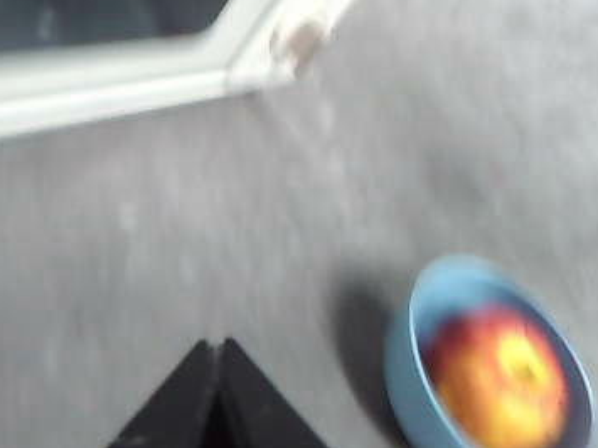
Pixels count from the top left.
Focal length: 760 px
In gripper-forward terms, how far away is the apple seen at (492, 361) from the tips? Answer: 0.234 metres from the fingertips.
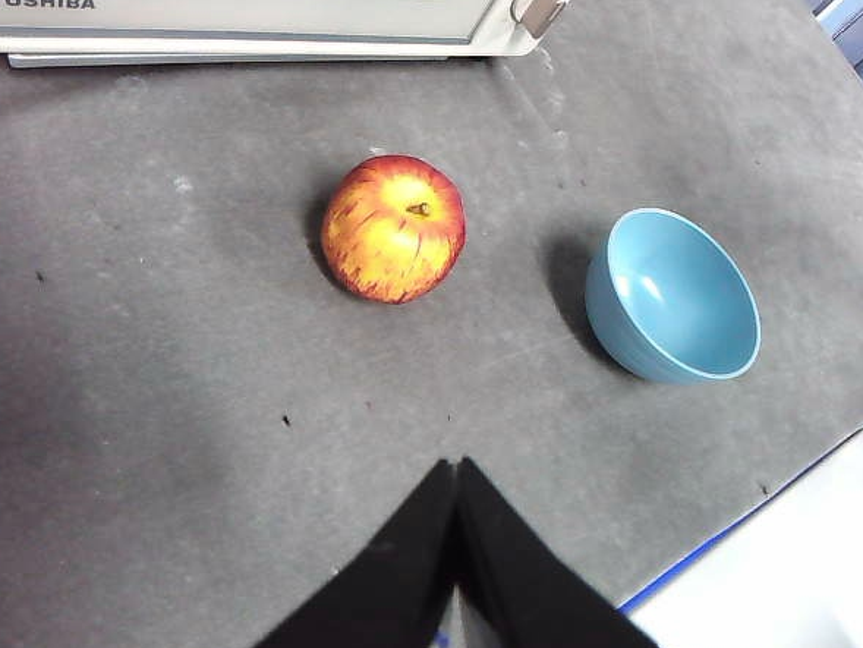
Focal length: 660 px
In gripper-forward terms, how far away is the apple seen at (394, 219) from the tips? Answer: 0.217 metres from the fingertips.
